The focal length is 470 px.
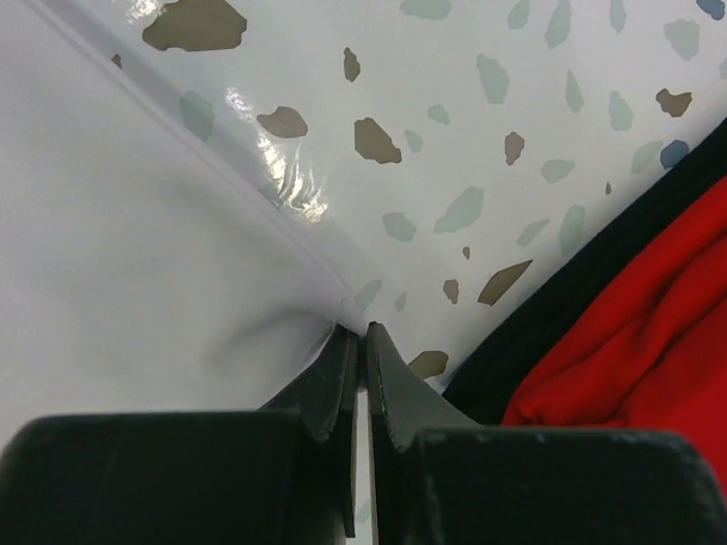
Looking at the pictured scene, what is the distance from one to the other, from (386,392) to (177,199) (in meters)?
0.082

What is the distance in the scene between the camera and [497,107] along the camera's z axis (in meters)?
0.158

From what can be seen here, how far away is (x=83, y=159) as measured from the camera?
12.0 centimetres

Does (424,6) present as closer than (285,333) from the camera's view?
Yes

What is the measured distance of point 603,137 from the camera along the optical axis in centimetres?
17.8

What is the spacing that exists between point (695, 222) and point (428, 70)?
0.369 feet

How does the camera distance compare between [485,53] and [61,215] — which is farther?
[485,53]

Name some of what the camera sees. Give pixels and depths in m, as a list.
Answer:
- white hem [333, 306]: 0.160 m

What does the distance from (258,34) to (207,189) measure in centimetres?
4.4

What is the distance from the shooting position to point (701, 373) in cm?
14.6

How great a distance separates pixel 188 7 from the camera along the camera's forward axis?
0.385 ft

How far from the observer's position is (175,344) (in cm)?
14.7

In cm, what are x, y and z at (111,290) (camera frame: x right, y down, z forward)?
(-7.2, 0.5, 13.5)

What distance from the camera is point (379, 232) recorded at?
160mm

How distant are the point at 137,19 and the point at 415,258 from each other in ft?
0.352

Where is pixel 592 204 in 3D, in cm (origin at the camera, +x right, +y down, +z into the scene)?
(9.2, -2.7, 18.8)

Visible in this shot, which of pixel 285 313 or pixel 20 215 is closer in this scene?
pixel 20 215

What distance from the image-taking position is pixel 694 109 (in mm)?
189
